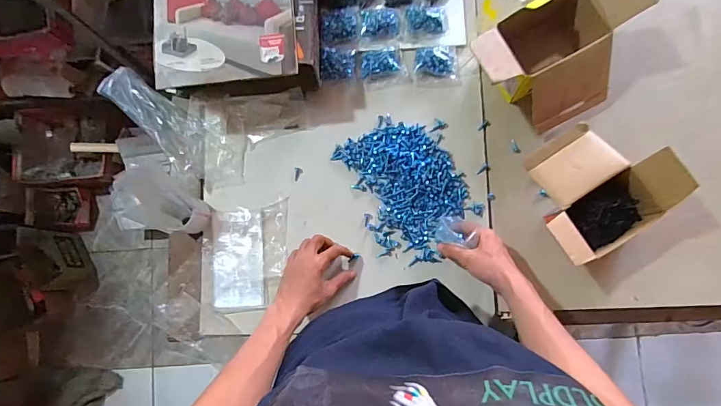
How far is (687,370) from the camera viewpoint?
1.257 meters

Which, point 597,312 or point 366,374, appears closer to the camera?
point 366,374

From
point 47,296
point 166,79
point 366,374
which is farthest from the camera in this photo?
point 47,296

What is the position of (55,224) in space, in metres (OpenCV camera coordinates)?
(-1.080, 0.077, 1.486)

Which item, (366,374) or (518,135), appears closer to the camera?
(366,374)

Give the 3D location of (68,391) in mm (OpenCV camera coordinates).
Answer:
(-1001, 649, 1409)

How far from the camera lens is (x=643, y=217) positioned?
606mm

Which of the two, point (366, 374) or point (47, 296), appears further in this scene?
point (47, 296)

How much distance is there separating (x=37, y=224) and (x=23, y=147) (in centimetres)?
26.5

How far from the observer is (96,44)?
3.861 feet

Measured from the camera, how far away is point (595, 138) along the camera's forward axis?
61.2cm

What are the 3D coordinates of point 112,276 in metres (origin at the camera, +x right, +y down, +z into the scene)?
(-0.882, 0.264, 1.476)

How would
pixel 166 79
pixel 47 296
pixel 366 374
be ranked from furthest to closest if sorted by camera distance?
pixel 47 296
pixel 166 79
pixel 366 374

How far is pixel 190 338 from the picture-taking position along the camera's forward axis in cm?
65.7

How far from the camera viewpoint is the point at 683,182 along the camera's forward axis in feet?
1.824

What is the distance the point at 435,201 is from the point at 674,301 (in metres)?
0.399

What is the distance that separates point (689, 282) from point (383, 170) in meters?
0.513

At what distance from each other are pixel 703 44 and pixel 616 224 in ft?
1.230

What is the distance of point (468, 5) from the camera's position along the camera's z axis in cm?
72.8

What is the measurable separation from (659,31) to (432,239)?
535mm

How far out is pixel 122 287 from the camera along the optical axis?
1.480 m

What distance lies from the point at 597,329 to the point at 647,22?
0.972m

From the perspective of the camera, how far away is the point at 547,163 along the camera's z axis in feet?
2.016
